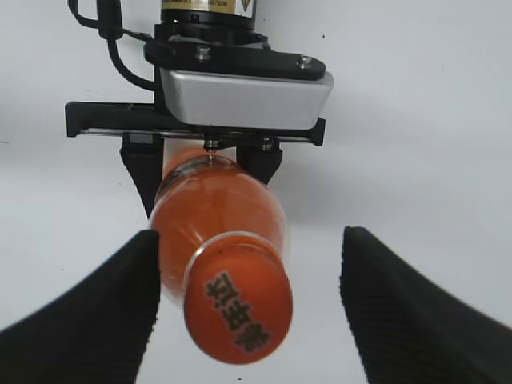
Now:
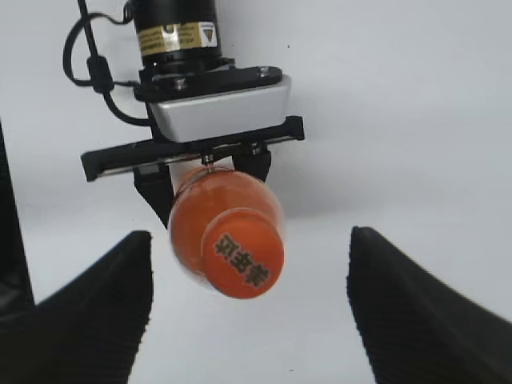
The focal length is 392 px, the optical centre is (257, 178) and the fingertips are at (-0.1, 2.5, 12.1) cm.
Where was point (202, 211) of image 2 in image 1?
[195, 213]
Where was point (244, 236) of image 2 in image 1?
[247, 280]
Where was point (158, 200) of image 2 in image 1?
[145, 179]
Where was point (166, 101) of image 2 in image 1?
[181, 70]
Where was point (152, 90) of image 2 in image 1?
[167, 52]
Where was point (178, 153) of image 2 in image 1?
[178, 128]
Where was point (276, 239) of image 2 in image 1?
[286, 288]
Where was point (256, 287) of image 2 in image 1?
[248, 353]
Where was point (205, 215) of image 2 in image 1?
[197, 221]
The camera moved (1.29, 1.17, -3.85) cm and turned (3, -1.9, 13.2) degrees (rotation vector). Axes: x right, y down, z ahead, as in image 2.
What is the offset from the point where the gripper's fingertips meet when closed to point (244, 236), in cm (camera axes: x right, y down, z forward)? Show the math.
Same point in image 1: (247, 280)
Lens distortion: small
Without the rotation = (247, 280) rotated by (-3, 1.9, -13.2) degrees = (286, 300)
Disparity in y = 300 - 236 = 64 px
Pixels from centre = 300 - 178 = 122 px
Depth = (focal length · move down - pixels from centre · move ahead) / disparity = (392 · 1.17 - 122 · (-3.85)) / 64 = (458.64 - (-469.7)) / 64 = 928.34 / 64 = 14.5 cm
Right of the camera = (x - centre x) · depth / focal length = (244 - 257) · 14.5 / 392 = -0.5 cm
Down from the camera = (y - centre y) · depth / focal length = (236 - 178) · 14.5 / 392 = 2.1 cm
From the fingertips = (right, down, depth) - fingertips = (-0.5, 2.1, 14.5) - (-0.1, 2.5, 12.1) = (-0.4, -0.4, 2.4) cm
Would closing now pinch that exact spot? no
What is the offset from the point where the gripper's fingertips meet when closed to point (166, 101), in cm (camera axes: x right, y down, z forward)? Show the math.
Same point in image 1: (181, 70)
Lens distortion: small
Without the rotation = (181, 70) rotated by (-3, 1.9, -13.2) degrees = (175, 111)
Disparity in y = 111 - 101 = 10 px
Pixels from centre = 111 - 178 = -67 px
Depth = (focal length · move down - pixels from centre · move ahead) / disparity = (392 · 1.17 - (-67) · (-3.85)) / 10 = (458.64 - 257.95) / 10 = 200.69 / 10 = 20.1 cm
Right of the camera = (x - centre x) · depth / focal length = (166 - 257) · 20.1 / 392 = -4.7 cm
Down from the camera = (y - centre y) · depth / focal length = (101 - 178) · 20.1 / 392 = -3.9 cm
From the fingertips = (right, down, depth) - fingertips = (-4.7, -3.9, 20.1) - (-0.1, 2.5, 12.1) = (-4.6, -6.4, 8.0) cm
Would closing now pinch that exact spot? no
